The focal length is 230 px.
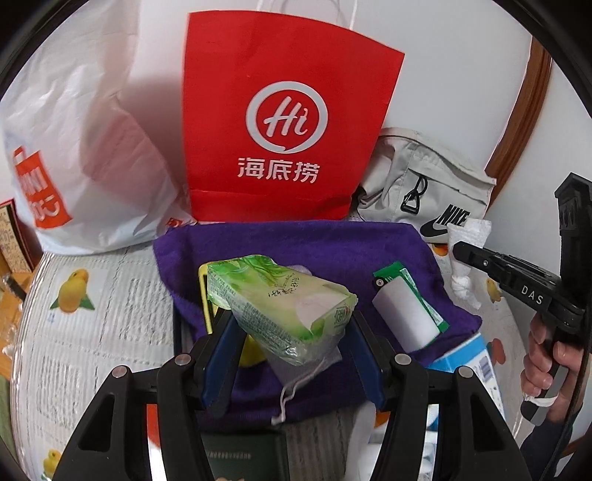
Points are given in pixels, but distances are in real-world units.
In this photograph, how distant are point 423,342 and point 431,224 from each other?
225 millimetres

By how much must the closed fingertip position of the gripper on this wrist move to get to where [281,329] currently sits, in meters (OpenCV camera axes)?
(-0.004, -0.005, -0.041)

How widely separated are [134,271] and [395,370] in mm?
278

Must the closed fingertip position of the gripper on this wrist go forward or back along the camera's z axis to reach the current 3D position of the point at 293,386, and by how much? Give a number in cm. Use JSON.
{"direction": "forward", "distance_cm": 3.4}

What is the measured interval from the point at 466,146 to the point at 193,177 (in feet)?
1.93

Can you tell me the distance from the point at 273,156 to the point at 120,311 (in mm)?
246

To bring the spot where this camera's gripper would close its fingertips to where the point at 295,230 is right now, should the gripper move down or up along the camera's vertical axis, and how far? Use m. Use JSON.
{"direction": "up", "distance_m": 0.068}

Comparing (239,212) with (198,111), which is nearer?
(198,111)

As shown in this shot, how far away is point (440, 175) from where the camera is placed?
0.937 feet

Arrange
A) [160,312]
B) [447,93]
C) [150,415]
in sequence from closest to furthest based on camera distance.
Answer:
[150,415] < [160,312] < [447,93]

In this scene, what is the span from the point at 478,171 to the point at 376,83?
0.32 m

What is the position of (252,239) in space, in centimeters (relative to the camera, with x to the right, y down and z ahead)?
(-4.6, -2.1, 26.6)

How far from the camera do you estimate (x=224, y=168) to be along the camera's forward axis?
0.802ft

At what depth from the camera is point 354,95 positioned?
190 millimetres

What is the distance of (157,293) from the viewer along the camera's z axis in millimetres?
219

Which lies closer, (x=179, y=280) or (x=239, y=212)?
(x=179, y=280)

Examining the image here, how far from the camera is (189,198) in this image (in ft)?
0.93

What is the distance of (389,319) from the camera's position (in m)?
0.23

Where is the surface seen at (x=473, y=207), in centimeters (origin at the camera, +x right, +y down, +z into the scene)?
(35.9, -9.9, 33.6)

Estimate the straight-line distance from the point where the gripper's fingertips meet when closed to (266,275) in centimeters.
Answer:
3.2

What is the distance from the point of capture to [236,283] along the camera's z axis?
0.351ft

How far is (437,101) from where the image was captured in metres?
0.30

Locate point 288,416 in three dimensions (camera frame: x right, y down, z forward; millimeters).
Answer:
(-3, 121, 142)

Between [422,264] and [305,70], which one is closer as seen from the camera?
[305,70]

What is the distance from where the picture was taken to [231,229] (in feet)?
0.84

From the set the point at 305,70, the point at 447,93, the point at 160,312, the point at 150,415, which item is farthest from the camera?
the point at 447,93

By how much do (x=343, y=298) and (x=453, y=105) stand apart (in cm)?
50.0
